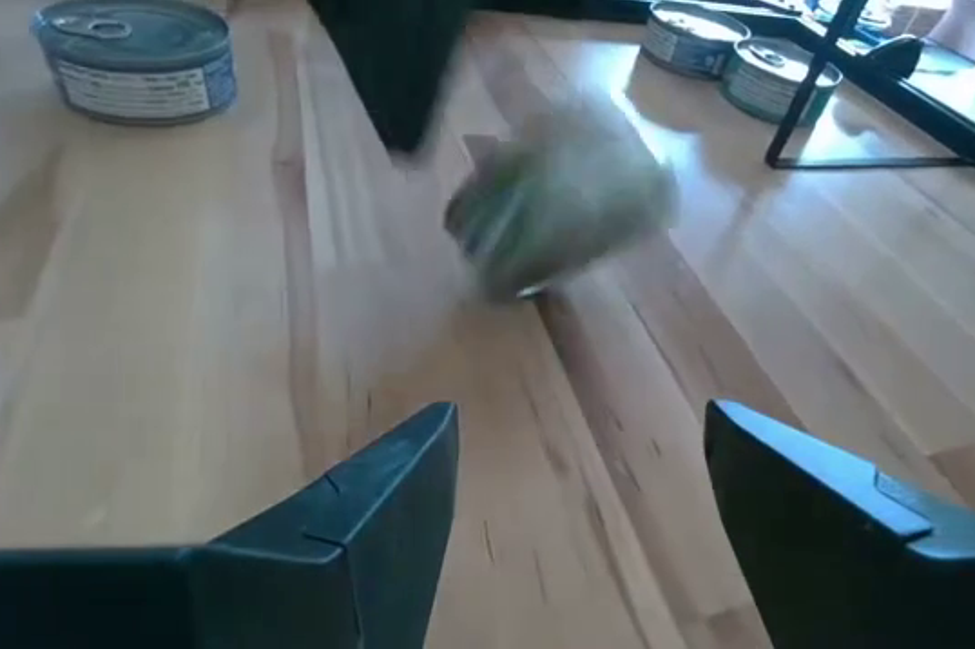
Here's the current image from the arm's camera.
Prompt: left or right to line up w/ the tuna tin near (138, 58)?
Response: left

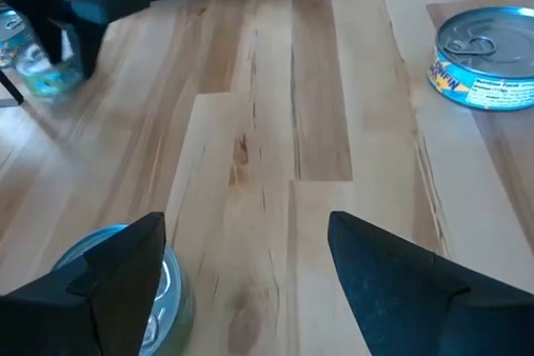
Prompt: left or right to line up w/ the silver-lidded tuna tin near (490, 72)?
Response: right

